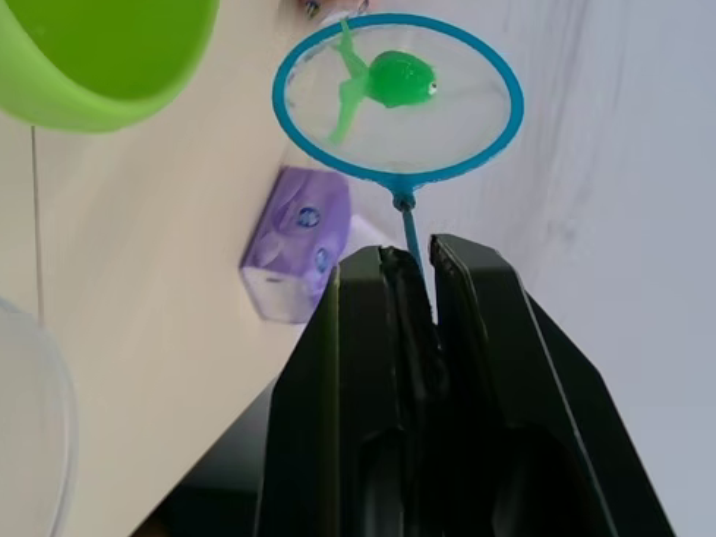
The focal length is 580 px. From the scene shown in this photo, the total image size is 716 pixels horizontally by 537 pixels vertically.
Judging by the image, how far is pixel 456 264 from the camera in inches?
2.97

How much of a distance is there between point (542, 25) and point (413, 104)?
54.6cm

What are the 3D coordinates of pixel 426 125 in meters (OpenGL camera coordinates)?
(0.020, 0.042, -0.171)

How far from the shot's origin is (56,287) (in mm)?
250

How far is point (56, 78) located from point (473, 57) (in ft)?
0.405

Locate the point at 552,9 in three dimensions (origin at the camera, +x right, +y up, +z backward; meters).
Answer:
(0.214, 0.285, -0.634)

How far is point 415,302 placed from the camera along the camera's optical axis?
0.077 meters

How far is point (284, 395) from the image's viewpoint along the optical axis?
6.5 centimetres

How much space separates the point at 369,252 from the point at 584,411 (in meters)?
0.043

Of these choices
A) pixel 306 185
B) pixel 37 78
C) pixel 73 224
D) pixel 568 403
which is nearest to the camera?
pixel 568 403

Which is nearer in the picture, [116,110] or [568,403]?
[568,403]

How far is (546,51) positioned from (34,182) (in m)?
0.576

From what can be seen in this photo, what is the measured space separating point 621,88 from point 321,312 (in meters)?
0.669

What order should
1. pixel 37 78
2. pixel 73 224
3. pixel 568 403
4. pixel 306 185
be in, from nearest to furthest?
pixel 568 403
pixel 37 78
pixel 73 224
pixel 306 185

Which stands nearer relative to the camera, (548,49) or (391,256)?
(391,256)

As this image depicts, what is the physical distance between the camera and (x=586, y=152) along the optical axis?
25.86 inches

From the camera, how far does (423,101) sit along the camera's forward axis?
0.175 metres

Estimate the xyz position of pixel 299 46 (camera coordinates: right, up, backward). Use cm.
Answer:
(-1.8, 6.9, -17.9)

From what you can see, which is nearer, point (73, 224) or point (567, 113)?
point (73, 224)

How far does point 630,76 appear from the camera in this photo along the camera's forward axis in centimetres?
63.3

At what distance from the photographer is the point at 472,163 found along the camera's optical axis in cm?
16.5

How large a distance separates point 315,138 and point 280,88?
0.020 metres

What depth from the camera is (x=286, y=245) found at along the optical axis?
46.5 cm
